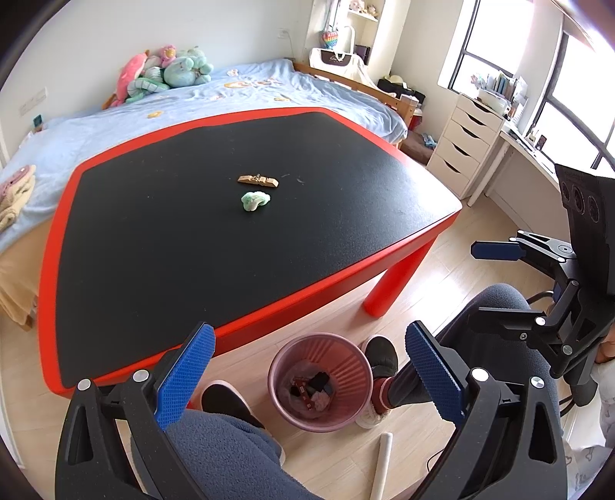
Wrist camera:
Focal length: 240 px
Guess how far the crumpled pale green scrap @ [255, 200] is from the lens. No need to be exact. Tell me briefly. Answer: Roughly 275 mm.
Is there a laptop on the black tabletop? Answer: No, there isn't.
Please report the distance between the lens and the surface at [271, 185]. No need to be exact. Tell me briefly. Answer: 318 mm from the camera.
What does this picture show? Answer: A bedroom with a red-edged black table holding a couple of small scraps, a pink bin on the floor below, a bed with stuffed toys behind, and gripper fingers in the foreground.
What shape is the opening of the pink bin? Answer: Round
